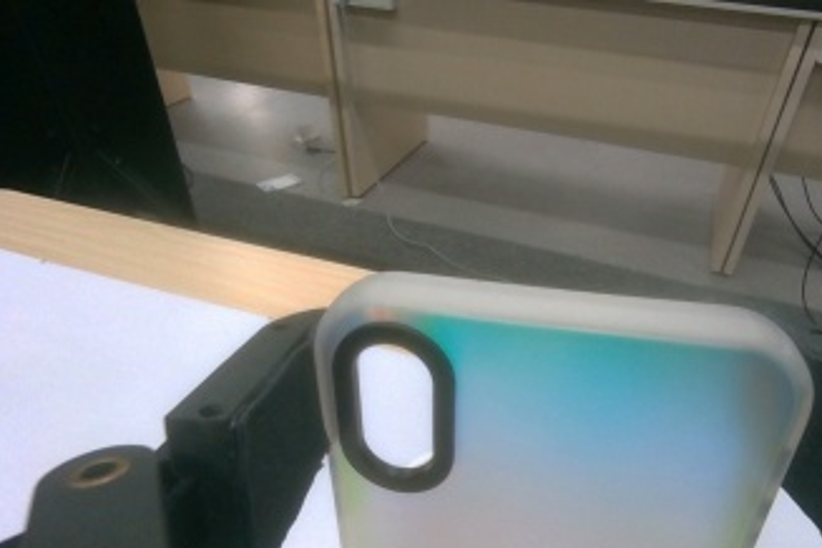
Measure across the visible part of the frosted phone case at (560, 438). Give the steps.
True span ≈ 6.8 cm
Endpoints: (333, 438), (798, 438)
Apparent span = 798 - 333 = 465 px
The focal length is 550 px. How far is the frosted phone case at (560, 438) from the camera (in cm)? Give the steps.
Distance from the camera = focal length × true span / apparent span = 550 × 6.8 / 465 = 8.0 cm
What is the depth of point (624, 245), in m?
1.68
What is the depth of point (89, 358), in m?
0.34
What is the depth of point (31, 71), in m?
1.18
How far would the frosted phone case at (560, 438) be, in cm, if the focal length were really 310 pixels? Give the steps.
Distance from the camera = focal length × true span / apparent span = 310 × 6.8 / 465 = 4.5 cm
